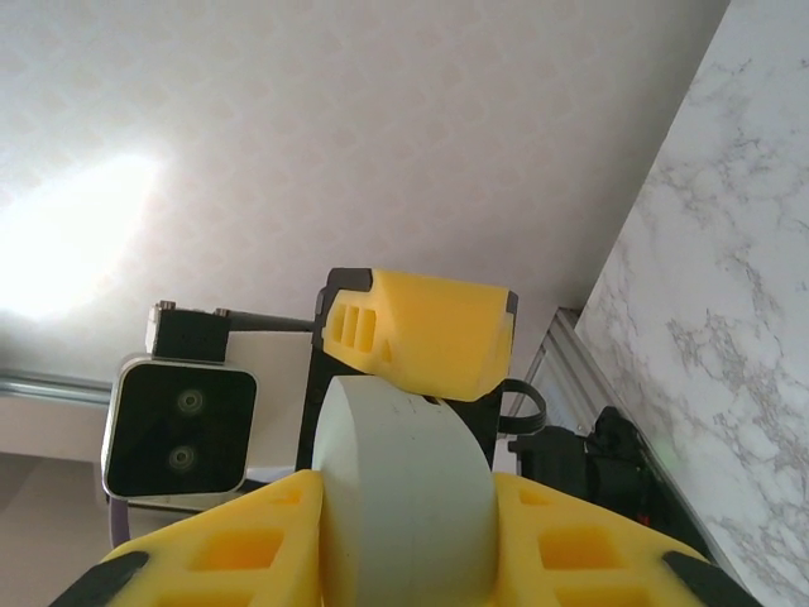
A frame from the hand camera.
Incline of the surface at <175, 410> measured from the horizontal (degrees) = 70
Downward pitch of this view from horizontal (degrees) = 10
